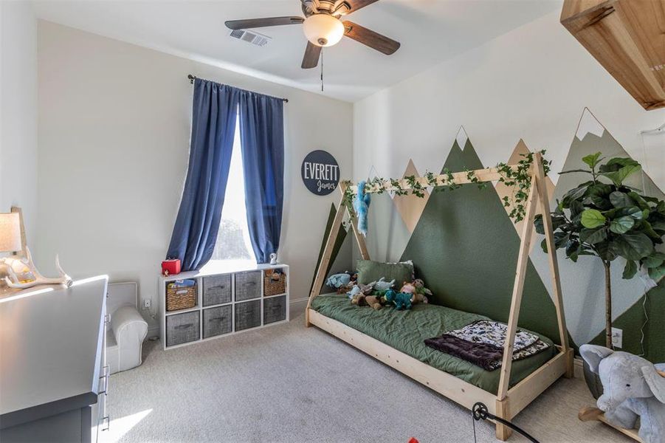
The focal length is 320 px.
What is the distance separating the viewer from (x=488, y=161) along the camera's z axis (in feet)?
10.2

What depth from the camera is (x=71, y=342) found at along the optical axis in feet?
2.91

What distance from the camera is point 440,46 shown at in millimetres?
3102

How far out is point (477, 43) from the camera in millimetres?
3070

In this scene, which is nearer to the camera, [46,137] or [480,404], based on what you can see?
[480,404]

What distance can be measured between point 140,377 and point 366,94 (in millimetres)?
3983

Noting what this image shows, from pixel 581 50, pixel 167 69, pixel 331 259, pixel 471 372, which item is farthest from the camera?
pixel 331 259

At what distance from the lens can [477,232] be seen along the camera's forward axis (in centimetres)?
318

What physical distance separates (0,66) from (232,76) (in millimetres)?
2113

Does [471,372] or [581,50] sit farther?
[581,50]

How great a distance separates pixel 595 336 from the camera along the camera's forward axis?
247 centimetres

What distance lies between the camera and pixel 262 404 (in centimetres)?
217

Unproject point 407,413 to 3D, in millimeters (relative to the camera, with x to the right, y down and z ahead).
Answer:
(493, 1255, 2094)

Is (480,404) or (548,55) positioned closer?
(480,404)

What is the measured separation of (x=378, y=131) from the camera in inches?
168

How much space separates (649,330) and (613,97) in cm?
168

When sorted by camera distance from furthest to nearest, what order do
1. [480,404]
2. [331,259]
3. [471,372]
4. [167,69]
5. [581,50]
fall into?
[331,259] > [167,69] > [581,50] > [471,372] > [480,404]

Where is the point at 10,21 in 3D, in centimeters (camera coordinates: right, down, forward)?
(-199, -124, 198)

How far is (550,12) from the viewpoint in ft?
8.56

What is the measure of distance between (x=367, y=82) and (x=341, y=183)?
53.2 inches

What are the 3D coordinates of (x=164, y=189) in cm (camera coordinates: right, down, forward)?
(-172, -33, 326)

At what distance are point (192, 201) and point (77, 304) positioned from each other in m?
2.10

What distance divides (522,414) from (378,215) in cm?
265
